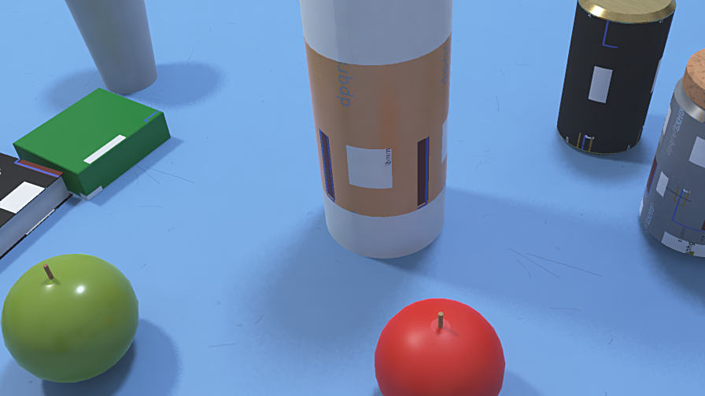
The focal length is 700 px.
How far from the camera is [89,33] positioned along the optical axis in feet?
2.02

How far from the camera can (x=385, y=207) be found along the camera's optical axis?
1.488ft

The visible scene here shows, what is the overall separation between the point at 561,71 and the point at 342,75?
326 mm

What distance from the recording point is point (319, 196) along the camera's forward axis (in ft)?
1.77

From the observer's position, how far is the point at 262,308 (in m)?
0.46

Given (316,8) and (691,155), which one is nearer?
(316,8)

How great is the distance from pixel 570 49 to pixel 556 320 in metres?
0.21

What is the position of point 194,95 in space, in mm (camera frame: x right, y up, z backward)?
(-148, 96, -654)

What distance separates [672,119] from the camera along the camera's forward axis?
1.412ft

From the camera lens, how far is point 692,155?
1.384 feet

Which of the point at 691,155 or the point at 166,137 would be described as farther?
the point at 166,137

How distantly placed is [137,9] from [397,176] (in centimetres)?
32.3

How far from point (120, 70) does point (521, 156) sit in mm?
368

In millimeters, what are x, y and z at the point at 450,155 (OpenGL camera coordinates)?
(79, 34, -565)

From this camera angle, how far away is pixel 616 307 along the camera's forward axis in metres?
0.44

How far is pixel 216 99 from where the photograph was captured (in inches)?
25.47

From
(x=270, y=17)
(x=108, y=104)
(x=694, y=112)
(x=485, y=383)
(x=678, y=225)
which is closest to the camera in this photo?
(x=485, y=383)
